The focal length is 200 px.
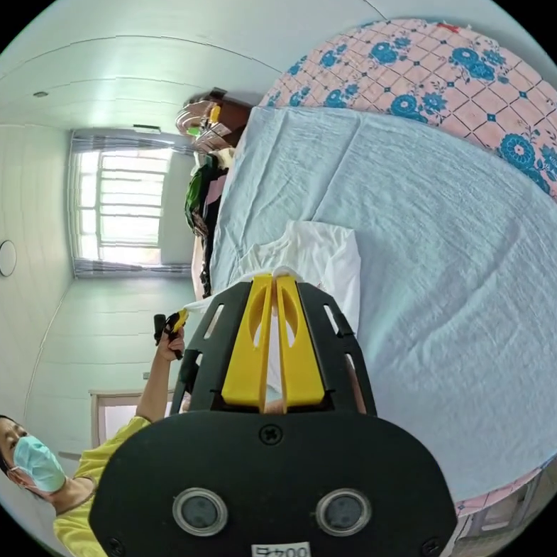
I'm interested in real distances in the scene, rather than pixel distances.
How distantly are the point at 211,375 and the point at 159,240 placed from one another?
176.55 inches

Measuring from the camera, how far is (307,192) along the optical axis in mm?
318

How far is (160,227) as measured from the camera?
11.739ft

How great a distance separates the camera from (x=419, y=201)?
164mm

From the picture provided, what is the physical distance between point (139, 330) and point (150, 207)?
2.352m

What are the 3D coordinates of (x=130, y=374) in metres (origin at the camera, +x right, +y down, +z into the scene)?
(-2.183, 1.396, 2.208)

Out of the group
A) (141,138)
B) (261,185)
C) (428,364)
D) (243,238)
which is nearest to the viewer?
(428,364)

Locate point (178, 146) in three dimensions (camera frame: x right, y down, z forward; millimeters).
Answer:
(-1871, -2499, 2993)

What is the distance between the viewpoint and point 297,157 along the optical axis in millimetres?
342

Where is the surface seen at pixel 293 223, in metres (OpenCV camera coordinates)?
(0.025, -0.093, 0.328)

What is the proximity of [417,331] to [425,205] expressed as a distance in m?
0.126

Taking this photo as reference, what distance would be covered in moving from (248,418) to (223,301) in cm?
5.8

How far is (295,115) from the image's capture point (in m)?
0.345

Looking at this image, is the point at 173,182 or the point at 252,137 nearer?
the point at 252,137

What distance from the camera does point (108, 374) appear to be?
6.565 feet

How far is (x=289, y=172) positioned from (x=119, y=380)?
3.297 meters

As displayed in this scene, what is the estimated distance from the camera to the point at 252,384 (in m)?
0.062

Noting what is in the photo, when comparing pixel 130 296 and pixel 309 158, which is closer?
pixel 309 158

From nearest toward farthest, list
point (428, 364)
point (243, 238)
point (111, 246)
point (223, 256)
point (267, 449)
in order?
point (267, 449) → point (428, 364) → point (243, 238) → point (223, 256) → point (111, 246)

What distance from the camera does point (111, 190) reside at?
270.6cm

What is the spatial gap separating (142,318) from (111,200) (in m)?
2.331

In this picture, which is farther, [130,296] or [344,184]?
[130,296]

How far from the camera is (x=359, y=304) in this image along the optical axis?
0.231 m
